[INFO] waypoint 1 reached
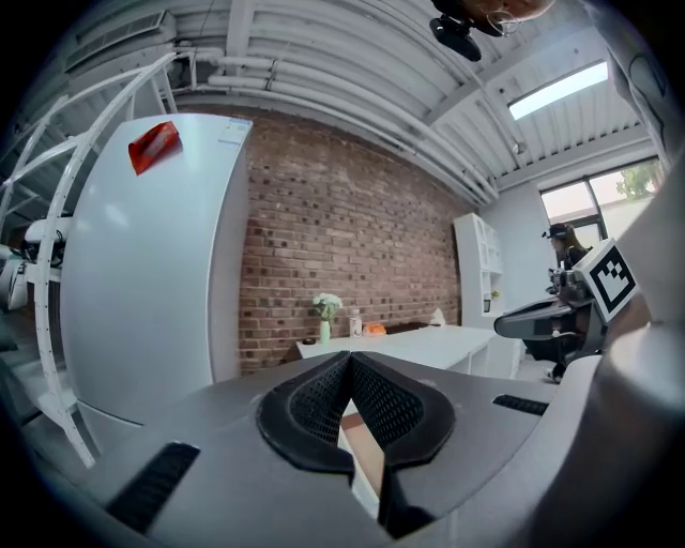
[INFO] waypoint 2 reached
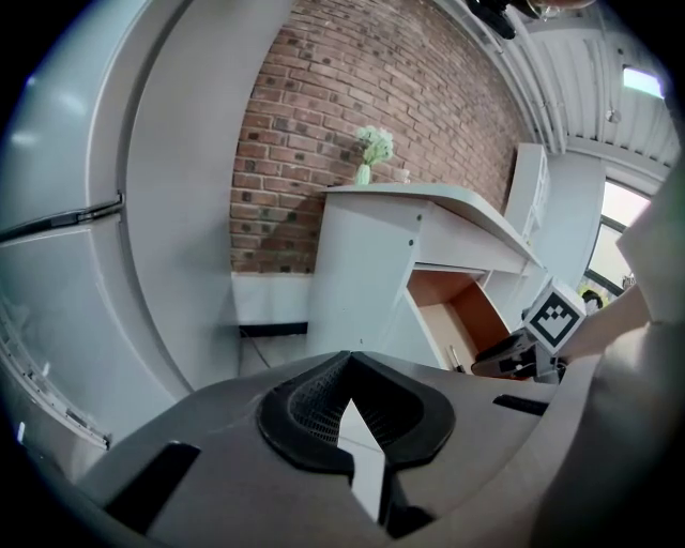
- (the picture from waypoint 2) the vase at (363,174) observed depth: 0.554 m
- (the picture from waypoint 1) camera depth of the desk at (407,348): 0.780 m
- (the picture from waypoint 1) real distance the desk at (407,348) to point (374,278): 0.554 m
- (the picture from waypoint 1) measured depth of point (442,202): 1.792 m
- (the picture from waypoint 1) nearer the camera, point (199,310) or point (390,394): Point (390,394)
